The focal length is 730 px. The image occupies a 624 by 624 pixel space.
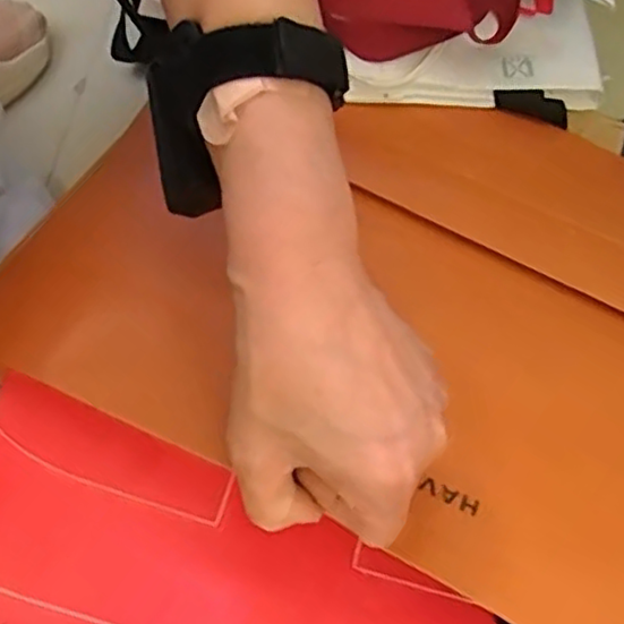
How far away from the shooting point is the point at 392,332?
0.286m

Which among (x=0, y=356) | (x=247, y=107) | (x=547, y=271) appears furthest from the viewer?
(x=547, y=271)

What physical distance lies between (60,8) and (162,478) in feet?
1.386

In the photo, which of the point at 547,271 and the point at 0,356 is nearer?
the point at 0,356

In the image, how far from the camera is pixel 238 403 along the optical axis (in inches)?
11.03

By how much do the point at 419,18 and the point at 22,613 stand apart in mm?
391

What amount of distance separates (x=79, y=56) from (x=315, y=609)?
47.7 centimetres

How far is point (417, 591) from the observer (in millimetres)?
366

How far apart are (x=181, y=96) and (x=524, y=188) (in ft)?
0.815

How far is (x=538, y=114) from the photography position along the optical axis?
1.620ft

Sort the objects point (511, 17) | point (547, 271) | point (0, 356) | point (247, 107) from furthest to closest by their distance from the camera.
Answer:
1. point (511, 17)
2. point (547, 271)
3. point (0, 356)
4. point (247, 107)

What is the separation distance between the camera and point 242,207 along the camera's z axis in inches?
10.44

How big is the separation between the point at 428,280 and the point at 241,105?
194 millimetres

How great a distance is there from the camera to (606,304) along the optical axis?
0.424 m

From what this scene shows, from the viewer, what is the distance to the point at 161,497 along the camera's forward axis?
0.383 metres

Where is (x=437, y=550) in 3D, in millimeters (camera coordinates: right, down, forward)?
(53, 98, 315)

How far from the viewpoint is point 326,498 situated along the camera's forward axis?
1.011ft

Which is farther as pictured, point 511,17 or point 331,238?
point 511,17

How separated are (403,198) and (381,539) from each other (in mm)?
217

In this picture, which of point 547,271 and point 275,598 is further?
point 547,271

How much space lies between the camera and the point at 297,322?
0.873 ft

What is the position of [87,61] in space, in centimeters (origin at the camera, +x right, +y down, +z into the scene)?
(-18.9, -21.2, 61.1)

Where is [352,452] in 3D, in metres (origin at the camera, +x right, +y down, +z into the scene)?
(0.015, 0.049, 0.266)
